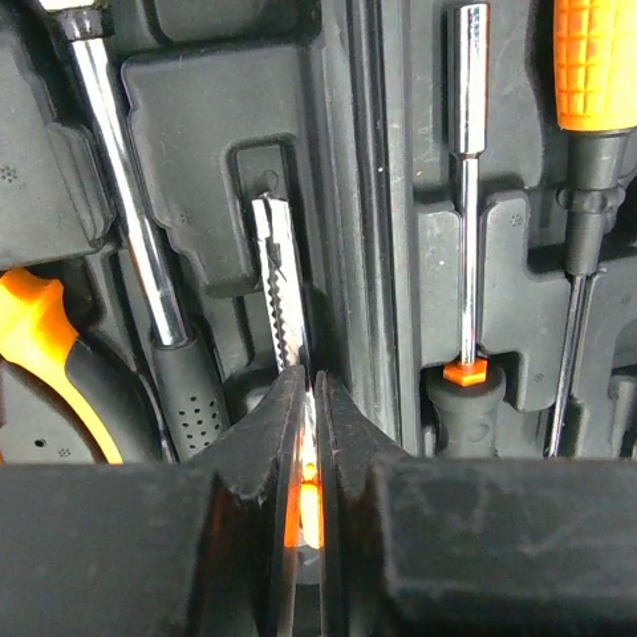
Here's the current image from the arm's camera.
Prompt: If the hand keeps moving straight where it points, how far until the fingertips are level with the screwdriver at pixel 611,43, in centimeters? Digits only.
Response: 4.3

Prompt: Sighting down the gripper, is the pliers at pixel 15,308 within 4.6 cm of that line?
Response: no

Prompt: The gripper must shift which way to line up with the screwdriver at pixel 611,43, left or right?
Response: right

